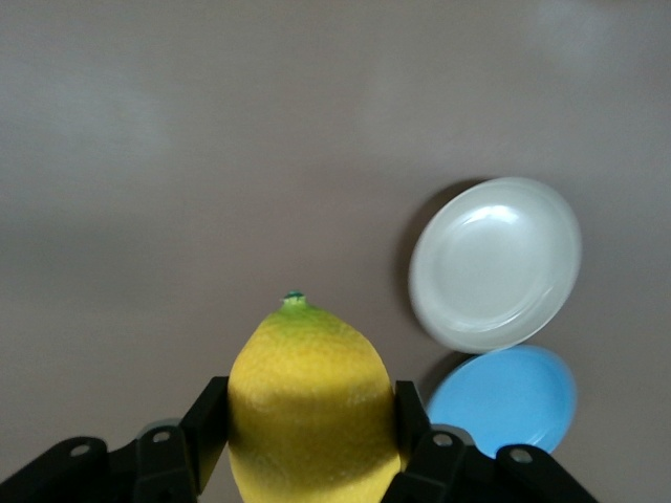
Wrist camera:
**Question:** For the lemon at pixel 311,402 and the beige plate at pixel 495,263, which is farther from the camera?
**Answer:** the beige plate

**Question:** Estimate the beige plate at pixel 495,263's real width, not how big it looks in the image. Spell it out.
**Answer:** twenty-one centimetres

